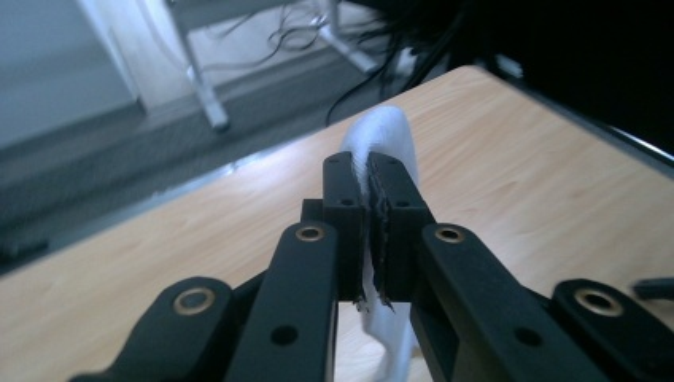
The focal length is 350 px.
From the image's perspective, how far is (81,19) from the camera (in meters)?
1.353

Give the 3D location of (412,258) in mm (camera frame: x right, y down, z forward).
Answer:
(19, 17, 85)

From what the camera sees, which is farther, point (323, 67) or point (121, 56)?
point (323, 67)

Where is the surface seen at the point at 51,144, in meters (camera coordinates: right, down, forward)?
(-1.278, -0.208, 1.536)

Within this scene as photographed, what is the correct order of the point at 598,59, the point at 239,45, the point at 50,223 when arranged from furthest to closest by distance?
1. the point at 239,45
2. the point at 50,223
3. the point at 598,59

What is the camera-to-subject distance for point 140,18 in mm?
1631

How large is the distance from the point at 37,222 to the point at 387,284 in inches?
64.16

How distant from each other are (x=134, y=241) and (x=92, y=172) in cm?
130.2

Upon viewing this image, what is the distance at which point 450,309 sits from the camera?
0.204 feet

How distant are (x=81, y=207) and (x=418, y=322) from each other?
157.4 cm

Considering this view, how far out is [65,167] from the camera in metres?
1.441

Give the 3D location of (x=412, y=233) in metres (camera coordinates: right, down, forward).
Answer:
(0.019, 0.010, 0.083)

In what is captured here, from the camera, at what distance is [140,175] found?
1395 millimetres

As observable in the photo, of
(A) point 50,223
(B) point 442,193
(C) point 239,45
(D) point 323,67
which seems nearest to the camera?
(B) point 442,193

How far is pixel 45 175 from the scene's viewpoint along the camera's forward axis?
1.413 metres

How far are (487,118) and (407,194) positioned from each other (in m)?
0.464

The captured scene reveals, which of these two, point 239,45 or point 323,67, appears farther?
point 239,45

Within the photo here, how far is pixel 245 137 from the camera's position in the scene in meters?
1.517

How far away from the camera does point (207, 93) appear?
1.647 meters

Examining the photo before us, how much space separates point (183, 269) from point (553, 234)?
1.299 ft

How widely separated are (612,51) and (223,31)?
1966 mm

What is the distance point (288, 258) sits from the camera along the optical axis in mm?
68

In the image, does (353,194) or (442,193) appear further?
(442,193)
